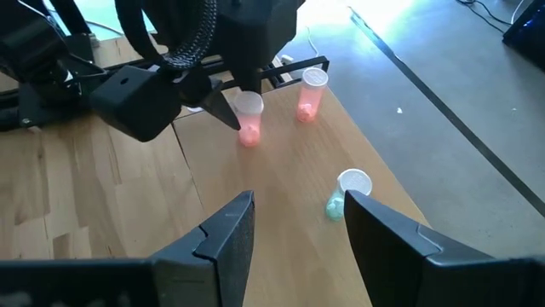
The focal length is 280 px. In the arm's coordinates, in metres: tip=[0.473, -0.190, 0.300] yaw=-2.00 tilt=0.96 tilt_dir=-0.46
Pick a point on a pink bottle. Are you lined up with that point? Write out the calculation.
Pink bottle: at (315, 76)
Spot straight below the gripper: (279, 277)
Offset right in the picture ≈ 0.032 m
Offset up in the picture ≈ 0.181 m
Picture right, in the arm's axes = (cos(yaw), sin(yaw)) = (cos(-2.00), sin(-2.00)) = (-0.416, -0.909)
Picture up, in the arm's axes = (-sin(yaw), cos(yaw)) = (0.909, -0.416)
Move = offset right × picture right + offset up × picture up = 0.032 × (-0.416, -0.909) + 0.181 × (0.909, -0.416) = (0.151, -0.104) m
Target = tip + move = (0.473, -0.190) + (0.151, -0.104) = (0.624, -0.294) m
Distance to move = √(0.151² + (-0.104)²) = 0.183 m
Lined up (within 0.02 m)? 0.183 ≥ 0.02, so no
